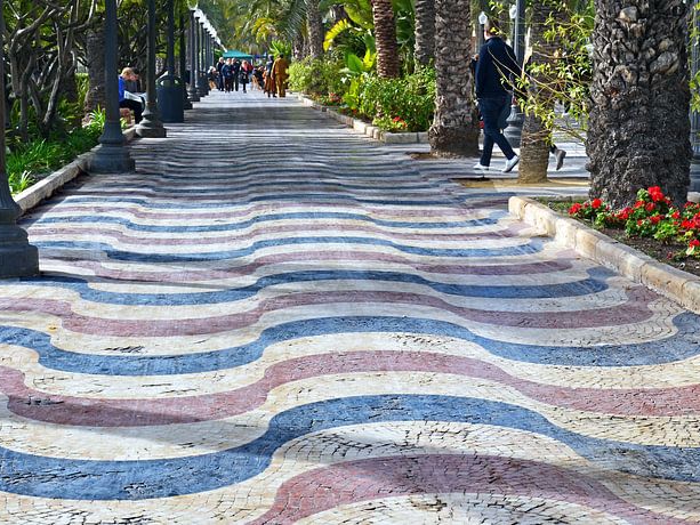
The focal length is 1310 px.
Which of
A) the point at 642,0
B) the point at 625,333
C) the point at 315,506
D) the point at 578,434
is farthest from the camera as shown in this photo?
the point at 642,0

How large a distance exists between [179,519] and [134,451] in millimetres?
776

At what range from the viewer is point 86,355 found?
654 centimetres

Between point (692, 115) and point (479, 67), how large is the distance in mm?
3484

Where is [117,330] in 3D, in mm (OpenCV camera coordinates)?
(-1273, 371, 7149)

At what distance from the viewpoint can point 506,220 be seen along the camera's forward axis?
11961mm

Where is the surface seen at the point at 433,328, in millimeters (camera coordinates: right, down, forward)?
(453, 357, 7165)

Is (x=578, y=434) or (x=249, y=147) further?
(x=249, y=147)

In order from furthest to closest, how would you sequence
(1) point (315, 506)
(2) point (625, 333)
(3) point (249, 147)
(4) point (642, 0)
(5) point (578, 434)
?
(3) point (249, 147)
(4) point (642, 0)
(2) point (625, 333)
(5) point (578, 434)
(1) point (315, 506)

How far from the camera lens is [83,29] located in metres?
19.5

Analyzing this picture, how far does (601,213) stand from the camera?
10399 millimetres

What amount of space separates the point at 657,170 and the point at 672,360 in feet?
14.5

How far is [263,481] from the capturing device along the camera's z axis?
4.61 m

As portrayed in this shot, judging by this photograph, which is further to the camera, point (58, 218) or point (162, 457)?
point (58, 218)

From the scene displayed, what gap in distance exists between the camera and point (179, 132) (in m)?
27.3

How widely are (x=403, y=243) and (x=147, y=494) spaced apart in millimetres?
6171

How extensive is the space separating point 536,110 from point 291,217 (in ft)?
8.25

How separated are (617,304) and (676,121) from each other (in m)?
3.21

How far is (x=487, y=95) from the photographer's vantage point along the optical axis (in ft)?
54.3

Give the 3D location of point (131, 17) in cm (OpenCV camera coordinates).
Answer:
(-613, -688, 3677)

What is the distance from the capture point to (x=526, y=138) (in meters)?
15.3

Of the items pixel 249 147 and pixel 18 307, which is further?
pixel 249 147

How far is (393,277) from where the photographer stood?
8.75m
